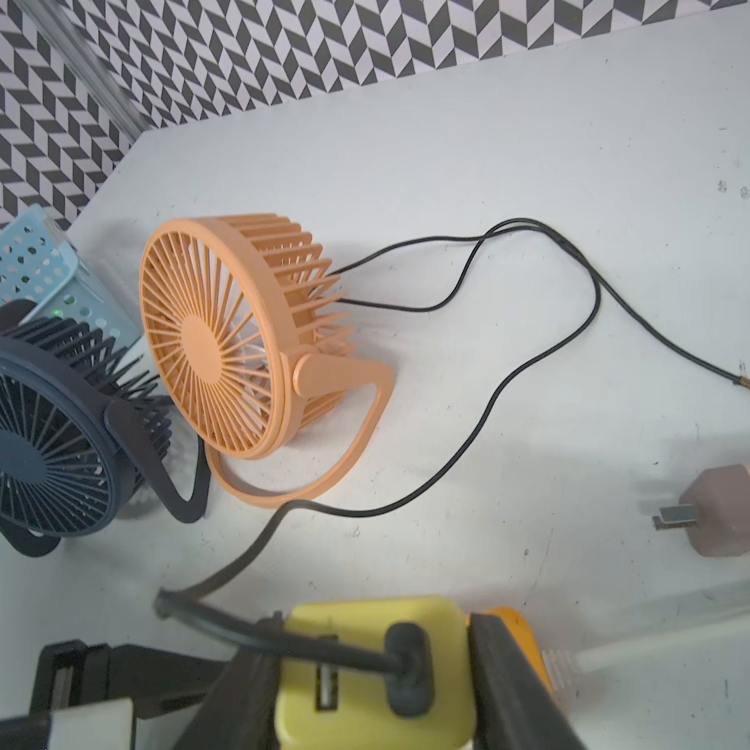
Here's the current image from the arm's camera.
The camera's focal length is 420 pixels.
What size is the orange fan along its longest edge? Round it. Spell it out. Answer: six inches
